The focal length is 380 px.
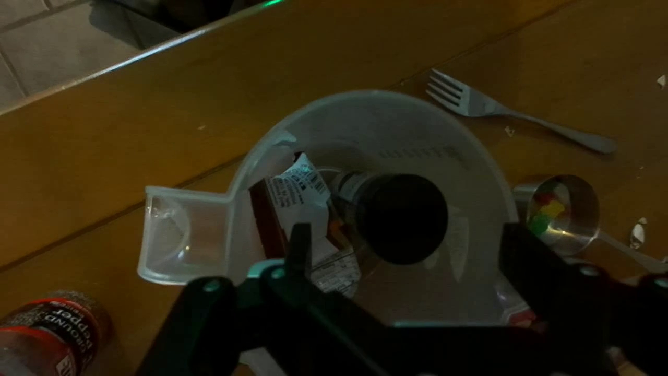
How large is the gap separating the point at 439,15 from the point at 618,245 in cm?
22.6

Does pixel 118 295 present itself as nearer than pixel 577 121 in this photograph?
Yes

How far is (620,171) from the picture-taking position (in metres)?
0.325

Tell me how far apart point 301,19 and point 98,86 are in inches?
5.40

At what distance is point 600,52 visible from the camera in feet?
1.023

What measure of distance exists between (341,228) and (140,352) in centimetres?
16.6

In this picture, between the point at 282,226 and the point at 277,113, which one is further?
the point at 277,113

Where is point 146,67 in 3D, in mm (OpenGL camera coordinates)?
(-122, 78, -245)

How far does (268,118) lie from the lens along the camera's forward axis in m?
0.263

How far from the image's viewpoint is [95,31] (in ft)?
3.218

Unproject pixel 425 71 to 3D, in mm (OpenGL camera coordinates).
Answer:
(65, 88, -282)

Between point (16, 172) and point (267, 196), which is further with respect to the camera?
point (16, 172)

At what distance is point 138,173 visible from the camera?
0.249 meters

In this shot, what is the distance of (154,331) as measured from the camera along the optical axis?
0.259 meters

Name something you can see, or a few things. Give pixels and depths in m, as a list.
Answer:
- black lid (404,219): 0.159 m

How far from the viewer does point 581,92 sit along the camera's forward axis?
311mm

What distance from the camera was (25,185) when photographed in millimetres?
236

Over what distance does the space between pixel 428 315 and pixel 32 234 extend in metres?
0.248
